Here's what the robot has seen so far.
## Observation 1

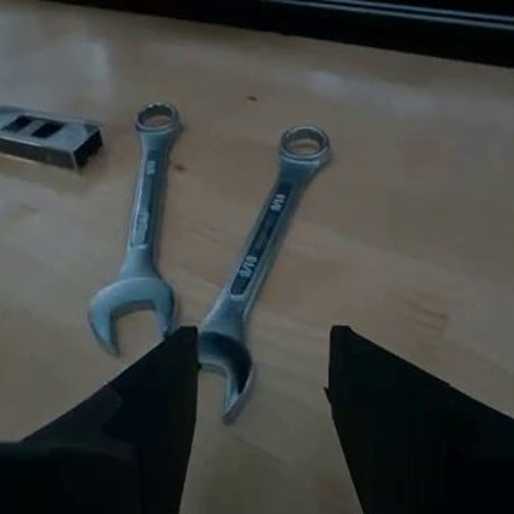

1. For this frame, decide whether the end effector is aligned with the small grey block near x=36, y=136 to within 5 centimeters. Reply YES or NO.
NO.
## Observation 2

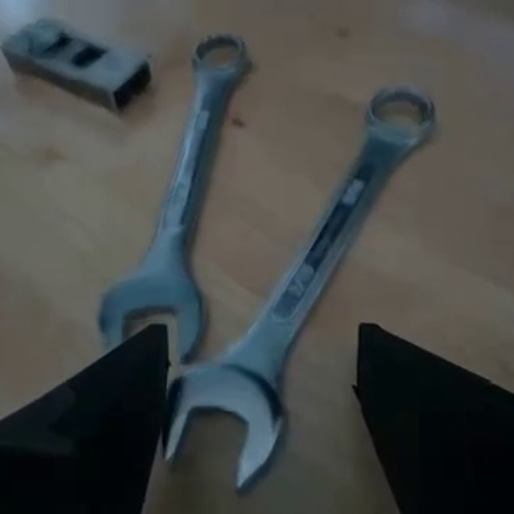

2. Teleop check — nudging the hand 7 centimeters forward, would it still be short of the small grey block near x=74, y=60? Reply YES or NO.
YES.
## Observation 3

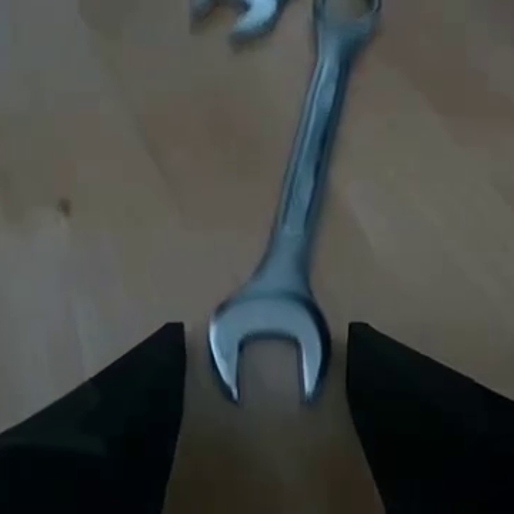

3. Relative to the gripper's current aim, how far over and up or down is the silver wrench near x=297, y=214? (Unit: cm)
Right by 1.1 centimeters; up by 2.2 centimeters.
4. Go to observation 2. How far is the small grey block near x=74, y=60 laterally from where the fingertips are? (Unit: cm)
Left by 6.9 centimeters.
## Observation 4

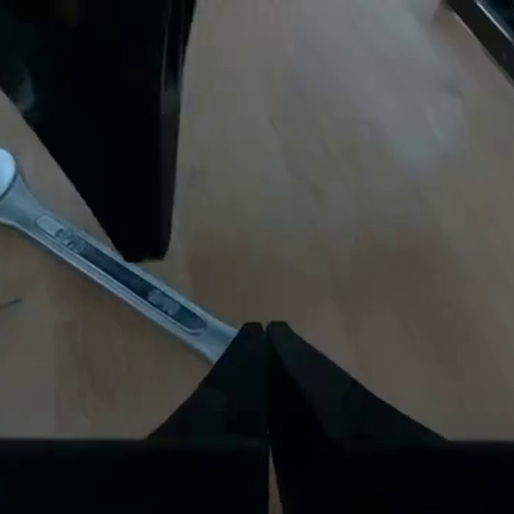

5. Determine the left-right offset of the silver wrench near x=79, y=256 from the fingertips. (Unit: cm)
Left by 5.3 centimeters.
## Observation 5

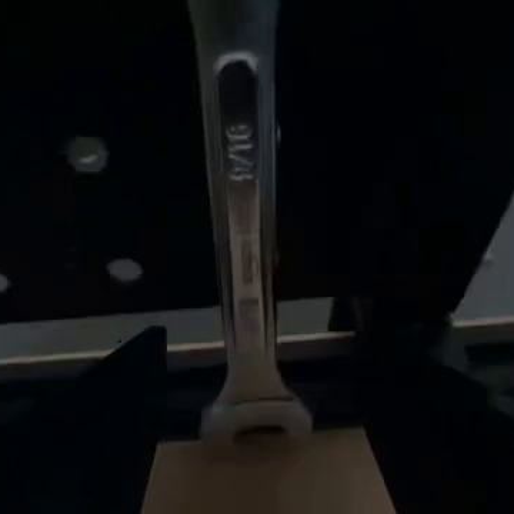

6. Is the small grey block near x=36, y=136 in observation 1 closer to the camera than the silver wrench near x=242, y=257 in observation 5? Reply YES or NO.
NO.
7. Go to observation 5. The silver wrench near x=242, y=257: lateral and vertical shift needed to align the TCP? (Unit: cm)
Left by 0.6 centimeters; up by 2.5 centimeters.
